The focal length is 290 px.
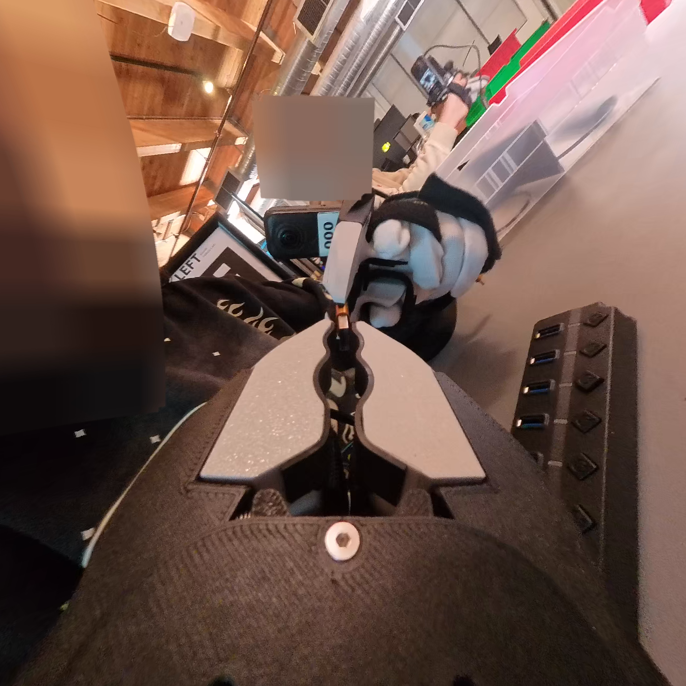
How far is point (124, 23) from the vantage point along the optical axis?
99.75 inches

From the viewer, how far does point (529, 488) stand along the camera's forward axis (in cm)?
6.2

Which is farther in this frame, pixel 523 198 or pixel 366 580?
pixel 523 198

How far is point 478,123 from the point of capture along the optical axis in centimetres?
49.5

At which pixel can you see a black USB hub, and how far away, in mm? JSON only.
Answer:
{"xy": [579, 389], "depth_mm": 147}

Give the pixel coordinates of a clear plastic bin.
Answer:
(556, 122)

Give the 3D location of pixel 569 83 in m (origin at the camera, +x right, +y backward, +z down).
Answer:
(0.249, -0.317, -0.285)

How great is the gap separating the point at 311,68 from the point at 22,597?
5380 millimetres

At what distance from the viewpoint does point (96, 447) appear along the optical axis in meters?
0.234

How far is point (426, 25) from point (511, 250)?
6.907 m

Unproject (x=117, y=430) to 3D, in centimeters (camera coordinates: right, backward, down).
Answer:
(-19.4, -24.8, 7.5)

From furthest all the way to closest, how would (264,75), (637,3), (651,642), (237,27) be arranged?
(264,75)
(237,27)
(637,3)
(651,642)

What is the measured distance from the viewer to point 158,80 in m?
3.184

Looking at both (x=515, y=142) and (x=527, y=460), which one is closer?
(x=527, y=460)

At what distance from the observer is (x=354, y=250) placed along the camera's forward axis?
152 millimetres

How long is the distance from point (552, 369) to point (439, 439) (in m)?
0.135

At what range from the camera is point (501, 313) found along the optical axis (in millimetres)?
275

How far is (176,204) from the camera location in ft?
14.476

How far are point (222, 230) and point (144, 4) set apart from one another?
3036mm
